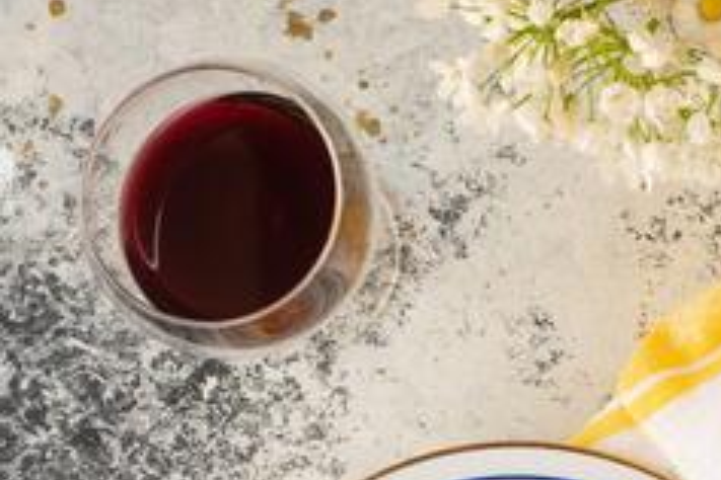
What is the depth value of the wine glass?
Answer: It's roughly 1075 mm from the lens.
